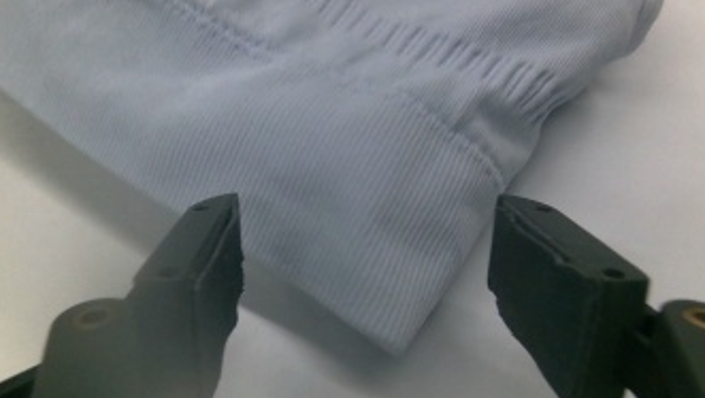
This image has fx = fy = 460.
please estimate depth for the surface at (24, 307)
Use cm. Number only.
13.6
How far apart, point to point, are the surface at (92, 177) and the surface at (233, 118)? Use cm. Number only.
7.8
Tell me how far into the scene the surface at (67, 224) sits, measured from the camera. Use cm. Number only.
15.4
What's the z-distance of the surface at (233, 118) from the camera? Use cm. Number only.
12.3
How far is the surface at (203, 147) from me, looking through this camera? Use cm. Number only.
12.4
